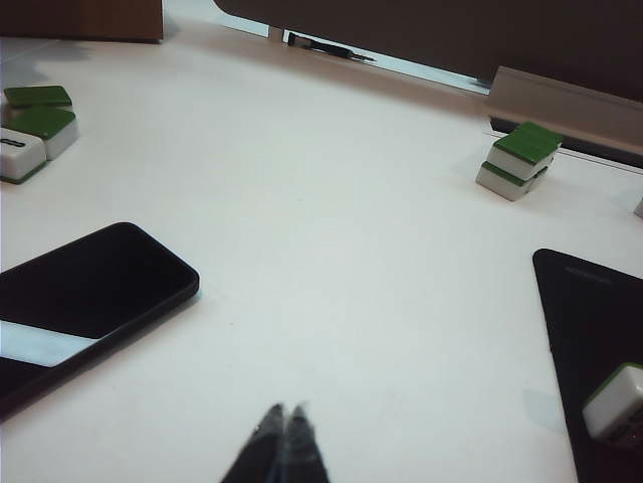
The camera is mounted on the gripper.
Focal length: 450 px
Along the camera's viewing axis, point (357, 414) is 9.2 in out.
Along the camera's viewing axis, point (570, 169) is 21.1 in out.
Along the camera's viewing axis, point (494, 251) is 14.7 in out.
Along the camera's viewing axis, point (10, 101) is 14.3 in out.
